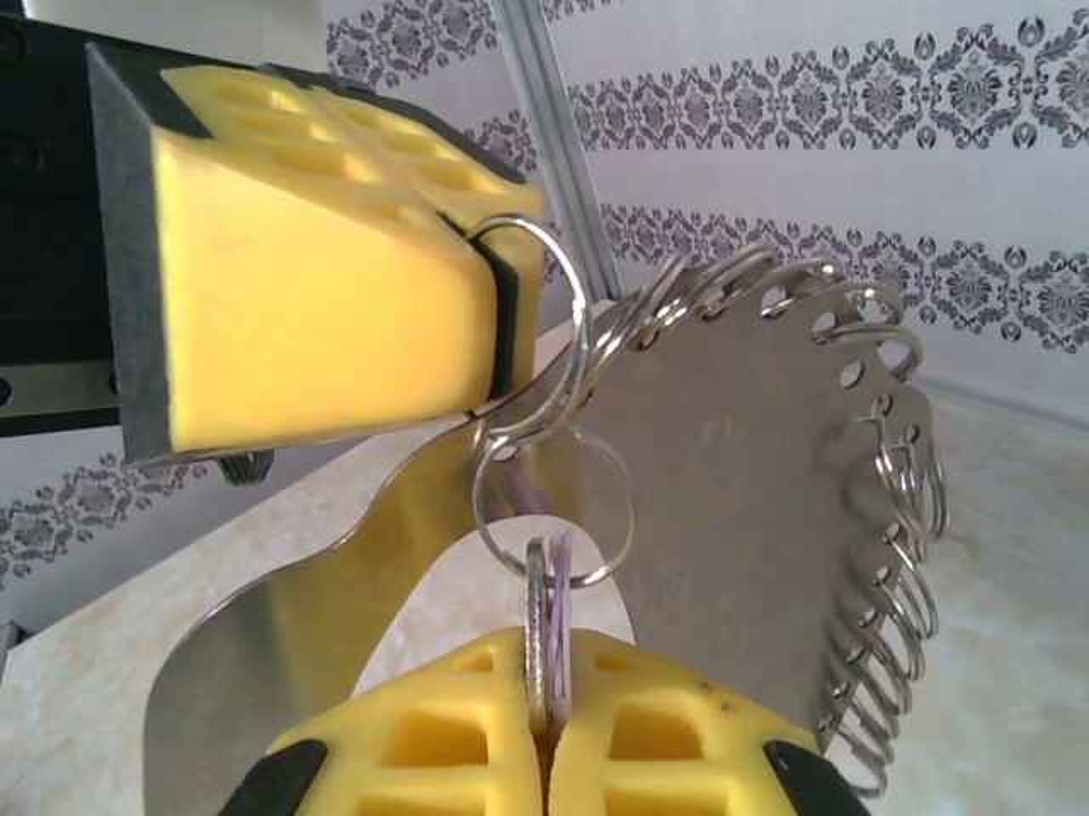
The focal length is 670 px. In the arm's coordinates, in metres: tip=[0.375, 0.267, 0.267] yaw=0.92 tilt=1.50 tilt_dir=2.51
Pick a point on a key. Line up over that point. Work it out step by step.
Key: at (538, 638)
Going straight down, the gripper lands at: (549, 667)
Offset right in the image ≈ 0.005 m
Offset up in the image ≈ -0.013 m, ignoring height (the point only appears above the landing spot because of the viewpoint)
Image right, in the arm's axes = (cos(yaw), sin(yaw)) = (cos(0.92), sin(0.92)) = (0.606, 0.796)
Image up, in the arm's axes = (-sin(yaw), cos(yaw)) = (-0.796, 0.606)
Move = offset right × image right + offset up × image up = 0.005 × (0.606, 0.796) + (-0.013) × (-0.796, 0.606) = (0.013, -0.004) m
New position = tip + move = (0.375, 0.267) + (0.013, -0.004) = (0.388, 0.263) m
Distance to move = √(0.013² + (-0.004)²) = 0.014 m
Already lined up (within 0.02 m)? 0.014 < 0.02, so yes
